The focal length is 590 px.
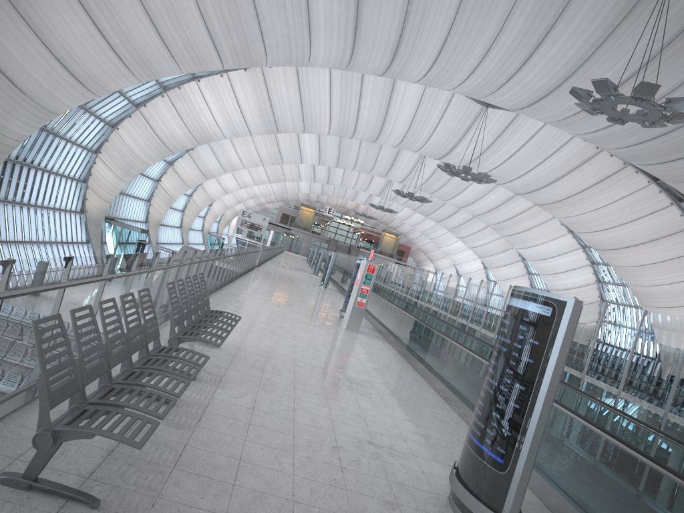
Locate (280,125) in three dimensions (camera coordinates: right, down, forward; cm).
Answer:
(-472, -997, 4521)

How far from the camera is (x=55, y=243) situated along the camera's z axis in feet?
125

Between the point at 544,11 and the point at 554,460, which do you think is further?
the point at 544,11

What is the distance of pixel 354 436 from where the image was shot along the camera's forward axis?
5.93 meters

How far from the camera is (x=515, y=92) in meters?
28.9

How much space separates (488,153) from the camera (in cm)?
4400

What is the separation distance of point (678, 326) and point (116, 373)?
6.30m

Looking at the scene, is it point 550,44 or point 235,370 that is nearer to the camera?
point 235,370

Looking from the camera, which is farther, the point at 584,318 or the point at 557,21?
the point at 557,21

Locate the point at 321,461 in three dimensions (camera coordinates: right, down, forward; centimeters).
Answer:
(-17, 171, 492)

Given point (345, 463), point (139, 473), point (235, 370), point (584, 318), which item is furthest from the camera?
point (584, 318)

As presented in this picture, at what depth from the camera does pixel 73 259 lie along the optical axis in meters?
4.51

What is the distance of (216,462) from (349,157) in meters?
58.8

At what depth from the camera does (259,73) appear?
3925 cm

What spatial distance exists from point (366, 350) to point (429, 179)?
51.9 metres

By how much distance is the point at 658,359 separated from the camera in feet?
23.7

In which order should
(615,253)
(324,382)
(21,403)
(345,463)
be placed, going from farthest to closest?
(615,253) > (324,382) > (345,463) > (21,403)

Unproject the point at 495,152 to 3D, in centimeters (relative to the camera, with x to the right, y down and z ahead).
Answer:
(1133, -764, 4360)

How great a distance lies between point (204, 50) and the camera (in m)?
26.7

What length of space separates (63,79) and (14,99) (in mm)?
2221

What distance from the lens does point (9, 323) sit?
3.83 metres

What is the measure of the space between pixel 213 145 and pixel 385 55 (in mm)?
34942

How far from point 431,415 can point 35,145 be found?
32.7 m
